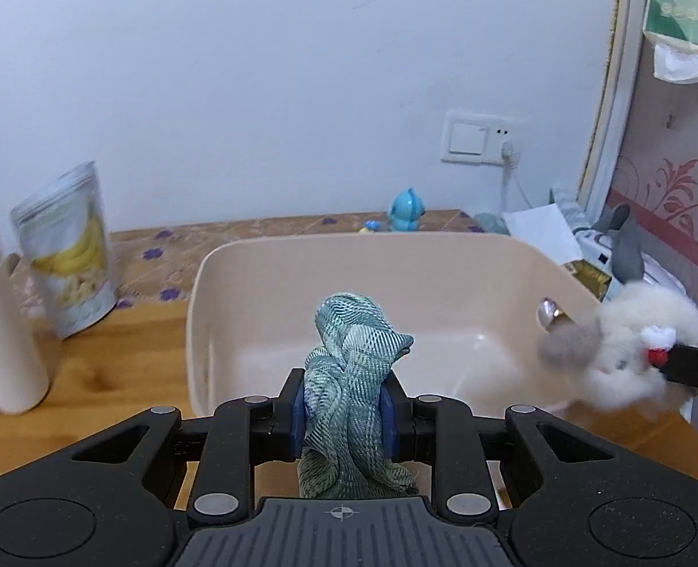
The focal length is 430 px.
What distance separates the spot at pixel (x=86, y=228) from the camera (cm)?
=> 37.2 centimeters
The spot at pixel (x=544, y=117) — depth (cm)?
=> 71.9 centimeters
the depth at the spot at pixel (x=561, y=13) (cm)?
=> 60.3 centimeters
Of the spot at pixel (x=158, y=285) and the spot at pixel (x=216, y=350), which sits deeper in the scene?
=> The spot at pixel (x=158, y=285)
